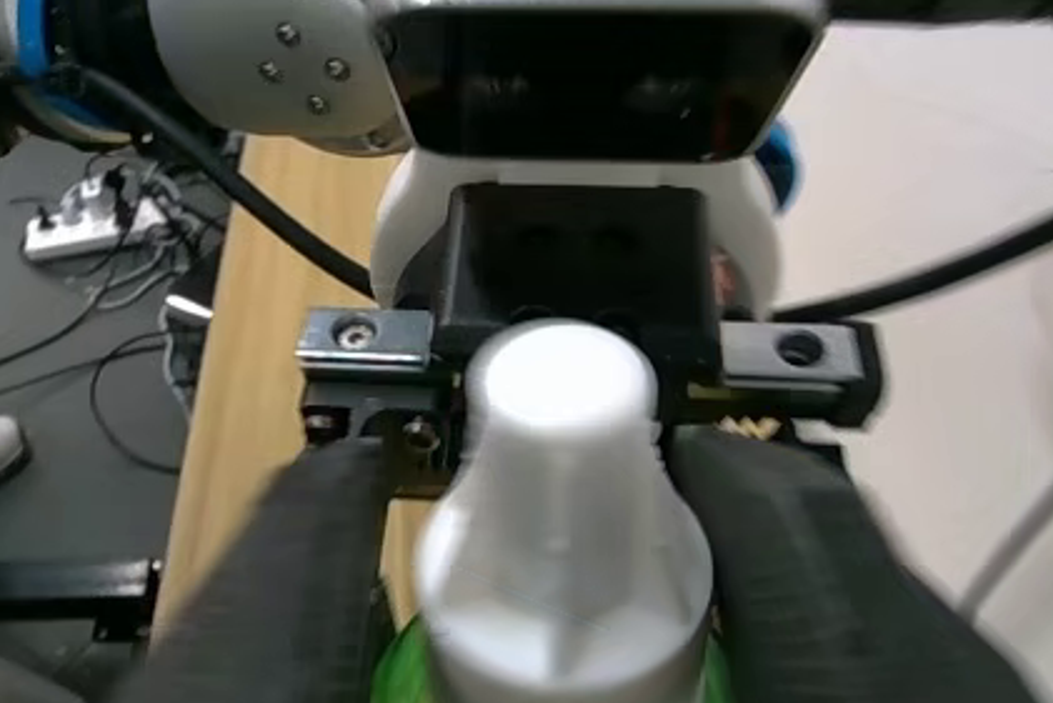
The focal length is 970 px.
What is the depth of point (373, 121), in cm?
23.4
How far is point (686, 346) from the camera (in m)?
0.117
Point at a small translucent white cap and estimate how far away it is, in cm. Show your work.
Position in the image: (564, 559)
Opposite edges: (416, 562), (709, 562)
Size in pixels = 709 - 416 = 293 px
Actual size ≈ 2.6 cm
Depth = focal length * actual size / size in pixels = 970 * 2.6 / 293 = 8.6 cm
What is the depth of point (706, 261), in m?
0.127
